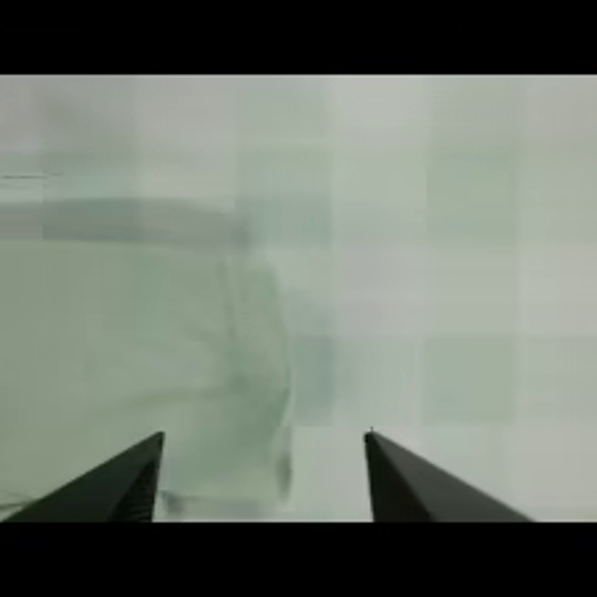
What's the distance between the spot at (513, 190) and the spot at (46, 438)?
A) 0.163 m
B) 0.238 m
B

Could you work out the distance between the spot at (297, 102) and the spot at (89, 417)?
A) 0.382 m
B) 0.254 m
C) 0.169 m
C

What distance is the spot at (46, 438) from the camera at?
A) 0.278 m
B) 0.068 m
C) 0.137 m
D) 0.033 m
A

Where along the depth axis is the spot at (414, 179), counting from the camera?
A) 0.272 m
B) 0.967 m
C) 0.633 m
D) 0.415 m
A

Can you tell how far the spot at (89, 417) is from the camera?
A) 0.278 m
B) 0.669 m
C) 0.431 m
A

